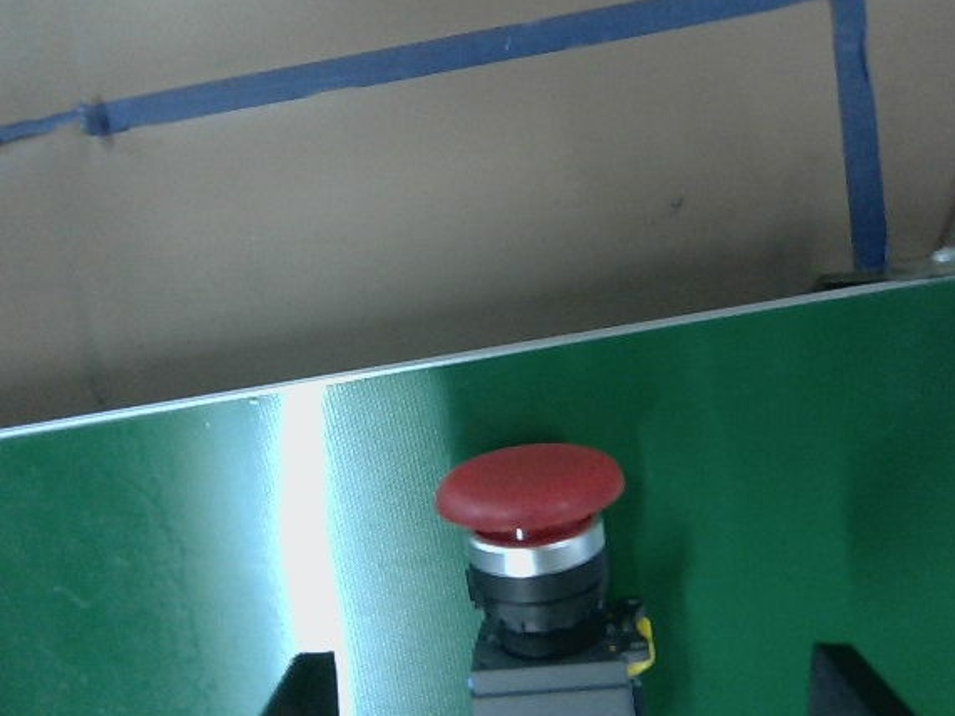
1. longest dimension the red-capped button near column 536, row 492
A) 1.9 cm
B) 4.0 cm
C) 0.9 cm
B) 4.0 cm
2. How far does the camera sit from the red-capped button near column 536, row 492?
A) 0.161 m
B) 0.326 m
A) 0.161 m
